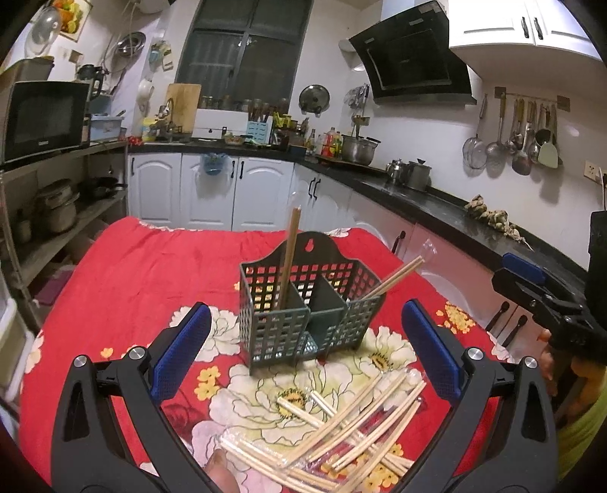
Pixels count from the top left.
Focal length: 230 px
In camera coordinates, the spot at (206, 277) has a depth of 41 centimeters.
Measured from the camera, the spot at (258, 276) is 28 centimeters away.
The distance between the lens and the spot at (290, 412) is 22 centimeters.
The distance from the camera to the spot at (492, 328) comes out to 36 centimeters.
The z-distance from the camera to the spot at (364, 413) is 21 centimeters.
